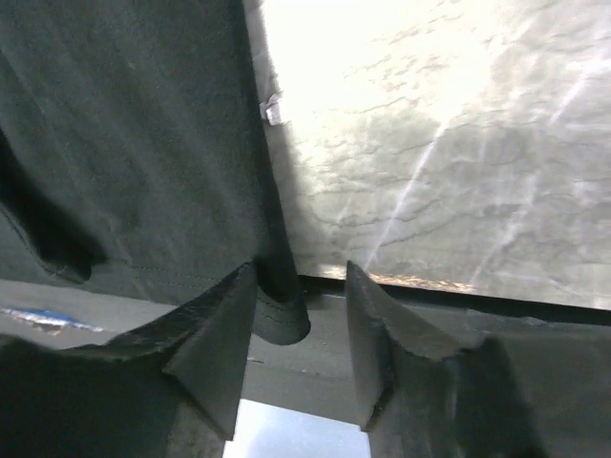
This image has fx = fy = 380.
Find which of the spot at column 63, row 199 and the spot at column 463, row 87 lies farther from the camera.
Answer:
spot at column 63, row 199
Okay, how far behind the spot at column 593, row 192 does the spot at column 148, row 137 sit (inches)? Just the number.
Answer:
1.3
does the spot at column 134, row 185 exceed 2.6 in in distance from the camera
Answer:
Yes.
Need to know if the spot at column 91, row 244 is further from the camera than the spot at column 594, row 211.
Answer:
Yes.
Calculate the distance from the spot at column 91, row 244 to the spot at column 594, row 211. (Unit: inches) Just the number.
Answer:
8.4
